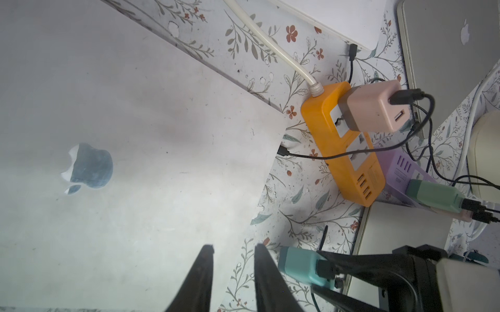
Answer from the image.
Determine, in the wrist camera frame, whether the TCP must shift up or down to point straight at the beige adapter at pixel [368, 113]. Use a full sentence. -> To be aimed dead at the beige adapter at pixel [368, 113], I should move in my camera view up.
From the wrist camera, does the orange power strip show up left or right of the gripper? Use a full sentence. -> Aligning the TCP with the orange power strip requires a shift to the right.
Quick one: depth of the orange power strip (centimeters)? Use a full sentence. -> In this image, the depth of the orange power strip is roughly 21.2 centimetres.
gripper to the beige adapter at pixel [368, 113]: go left or go right? Use a full sentence. -> The beige adapter at pixel [368, 113] lies to the gripper's right.
From the tips of the fingers, how far forward along the approach axis is the beige adapter at pixel [368, 113] (centimeters)? Use a full sentence. -> Counting only the direction the gripper points, the beige adapter at pixel [368, 113] is ahead of the jaw tips by 10.3 centimetres.
